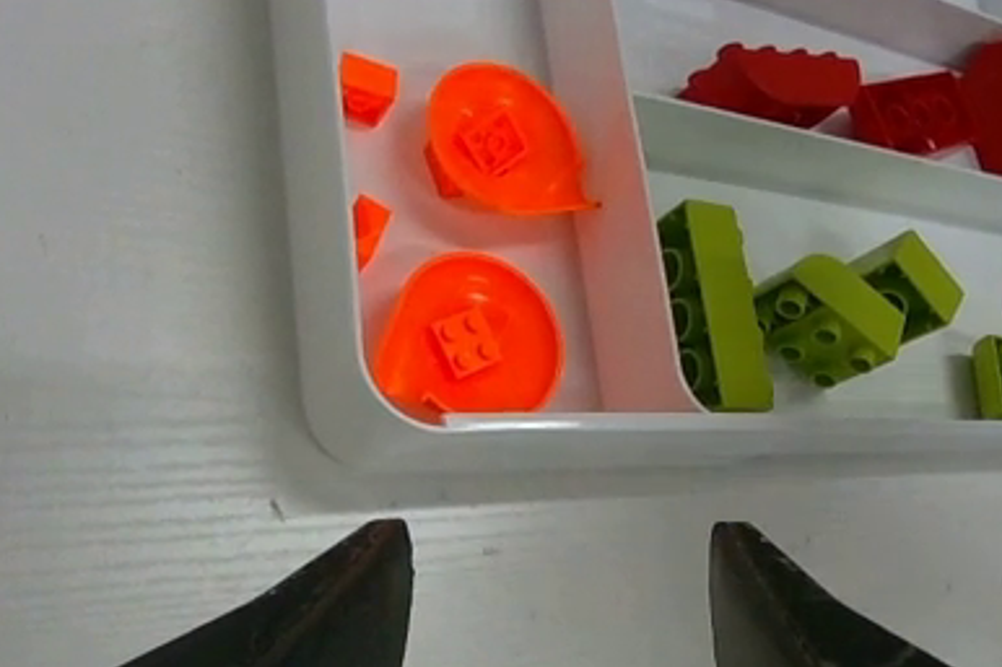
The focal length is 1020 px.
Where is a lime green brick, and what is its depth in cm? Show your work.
Pixel: (720, 338)
Opposite edges: (690, 200), (734, 411)
Apparent size = sqrt((734 - 690)^2 + (411 - 200)^2) = 216 px
Real size ≈ 6.3 cm
Depth = focal length * real size / apparent size = 1020 * 6.3 / 216 = 29.8 cm
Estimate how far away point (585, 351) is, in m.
0.30
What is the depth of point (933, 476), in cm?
37.6
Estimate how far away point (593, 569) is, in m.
0.29
